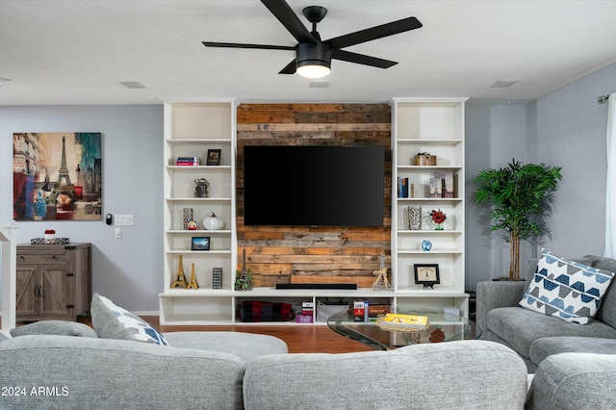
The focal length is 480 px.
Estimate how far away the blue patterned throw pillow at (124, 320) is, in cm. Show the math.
Opposite edges: (91, 299), (169, 345)
True span ~ 35.5 cm
Span in pixels = sqrt((169 - 91)**2 + (345 - 299)**2) = 91 px
Distance = focal length * true span / span in pixels = 480 * 35.5 / 91 = 187.3 cm
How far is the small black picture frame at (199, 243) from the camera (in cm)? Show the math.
Opposite edges: (191, 243), (210, 243)
True span ~ 21.6 cm
Span in pixels = 210 - 191 = 19 px
Distance = focal length * true span / span in pixels = 480 * 21.6 / 19 = 545.7 cm
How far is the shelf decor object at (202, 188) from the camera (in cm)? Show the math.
Opposite edges: (202, 177), (202, 198)
True span ~ 22.8 cm
Span in pixels = 198 - 177 = 21 px
Distance = focal length * true span / span in pixels = 480 * 22.8 / 21 = 521.1 cm
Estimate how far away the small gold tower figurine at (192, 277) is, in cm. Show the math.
Opposite edges: (193, 262), (193, 289)
True span ~ 29.7 cm
Span in pixels = 289 - 262 = 27 px
Distance = focal length * true span / span in pixels = 480 * 29.7 / 27 = 528.0 cm
